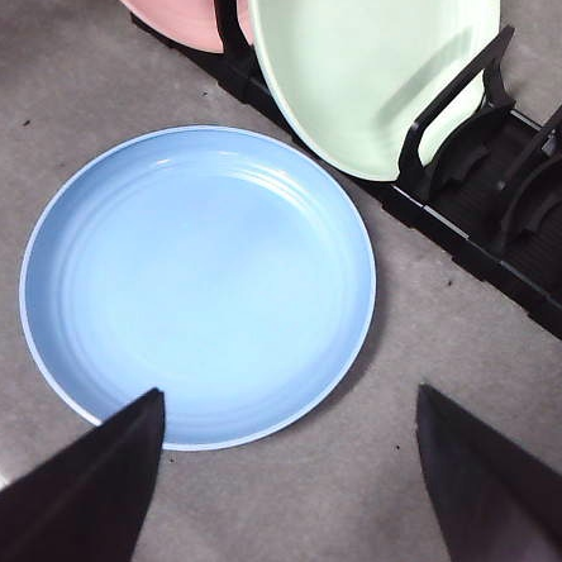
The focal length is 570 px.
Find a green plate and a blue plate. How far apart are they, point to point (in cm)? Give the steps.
Green plate: pixel (367, 56), depth ≈ 35.9 cm
Blue plate: pixel (196, 285), depth ≈ 34.4 cm
Offset across the image ≈ 17.8 cm
Depth offset = 35.9 - 34.4 = 1.5 cm
Distance = sqrt(offset across the image^2 + depth offset^2) = sqrt(17.8^2 + 1.5^2) = 17.9 cm
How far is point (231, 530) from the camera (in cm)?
29.6
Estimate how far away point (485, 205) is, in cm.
36.7
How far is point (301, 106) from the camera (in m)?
0.32
